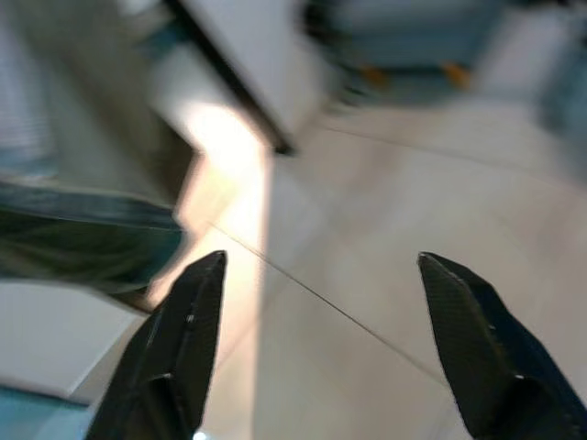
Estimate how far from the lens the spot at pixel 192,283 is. ~8.8 cm
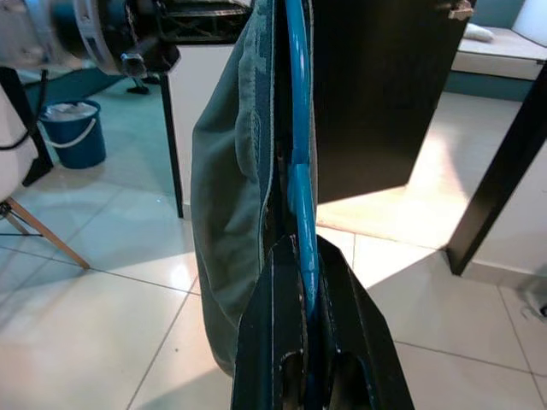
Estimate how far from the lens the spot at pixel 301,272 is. ~7.8 cm
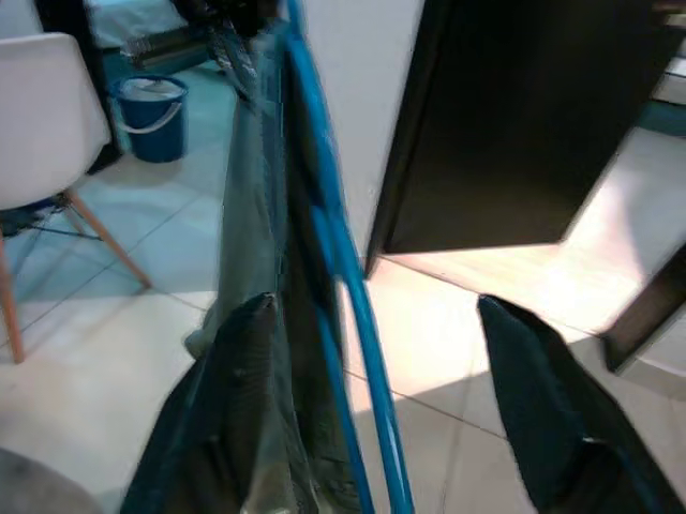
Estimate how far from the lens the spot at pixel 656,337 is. ~104.5 cm
